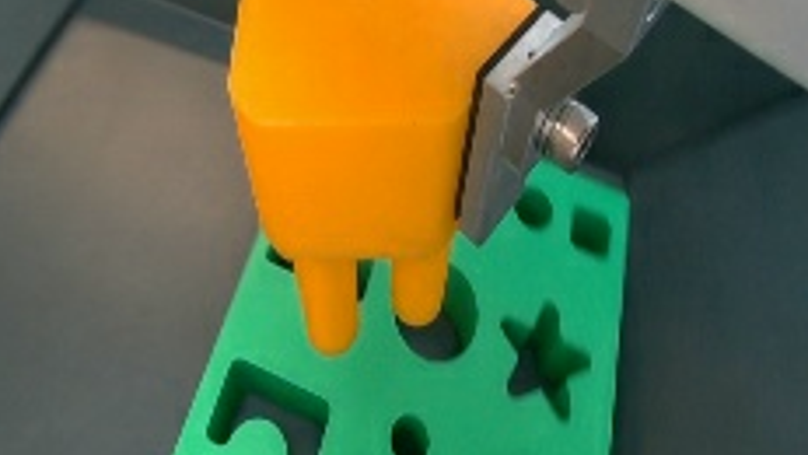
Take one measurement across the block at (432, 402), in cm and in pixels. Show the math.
Real size ≈ 23.7 cm
Endpoints: (203, 384), (611, 417)
Size in pixels = √((611 - 203)² + (417 - 384)²) = 409 px
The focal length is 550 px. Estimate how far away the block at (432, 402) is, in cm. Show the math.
Depth = focal length × real size / size in pixels = 550 × 23.7 / 409 = 31.9 cm
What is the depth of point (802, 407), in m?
0.29
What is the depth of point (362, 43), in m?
0.12
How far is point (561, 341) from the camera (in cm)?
33.7
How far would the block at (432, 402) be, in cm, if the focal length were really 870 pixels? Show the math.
Depth = focal length × real size / size in pixels = 870 × 23.7 / 409 = 50.4 cm
